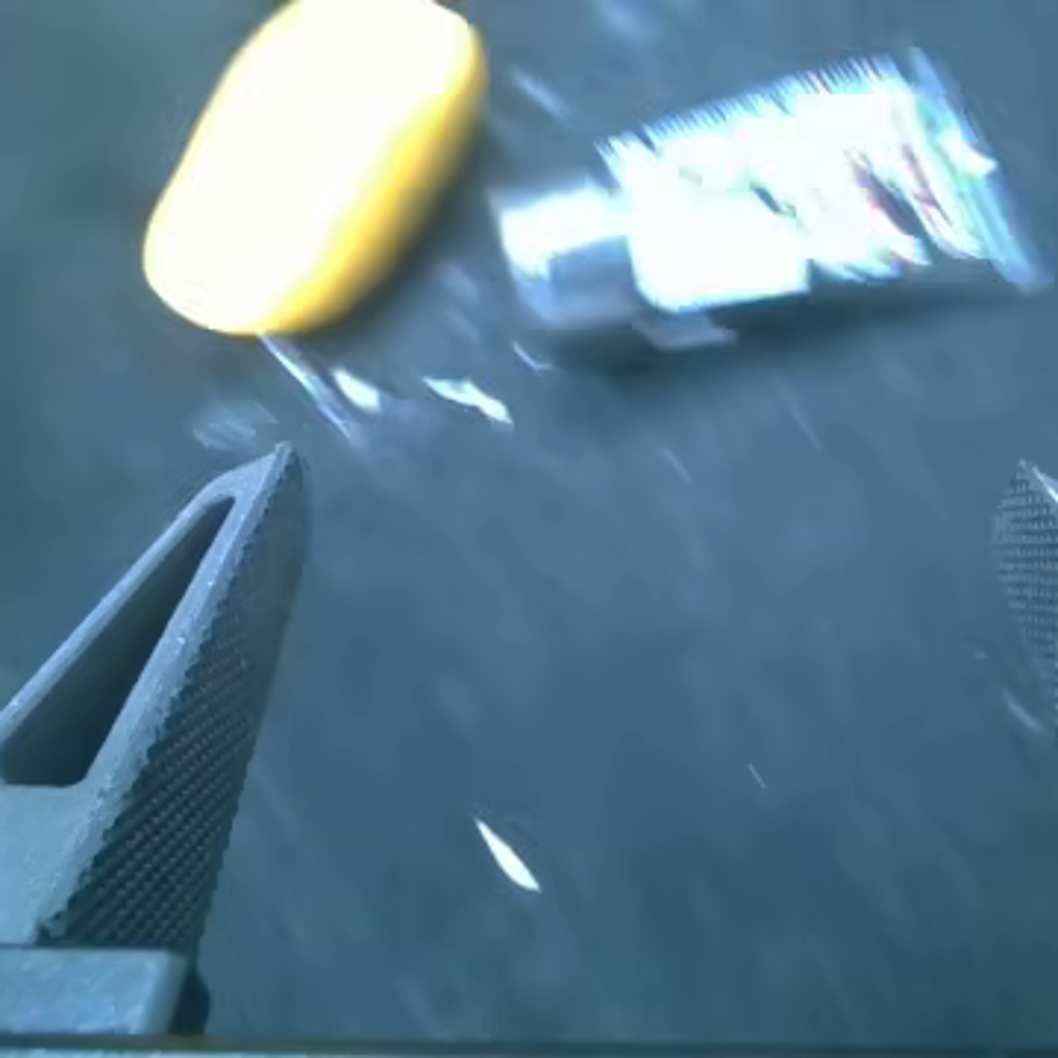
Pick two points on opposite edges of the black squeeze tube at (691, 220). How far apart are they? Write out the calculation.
Actual span ~ 13.6 cm
Endpoints: (507, 254), (998, 164)
Span in the image = sqrt((998 - 507)**2 + (254 - 164)**2) = 499 px
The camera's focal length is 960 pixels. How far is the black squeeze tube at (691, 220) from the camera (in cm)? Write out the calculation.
Depth = focal length * actual span / span in the image = 960 * 13.6 / 499 = 26.2 cm
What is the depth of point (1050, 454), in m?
0.239
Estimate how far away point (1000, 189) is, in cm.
25.6
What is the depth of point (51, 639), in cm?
31.8
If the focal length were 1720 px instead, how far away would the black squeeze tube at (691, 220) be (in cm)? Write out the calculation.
Depth = focal length * actual span / span in the image = 1720 * 13.6 / 499 = 46.9 cm
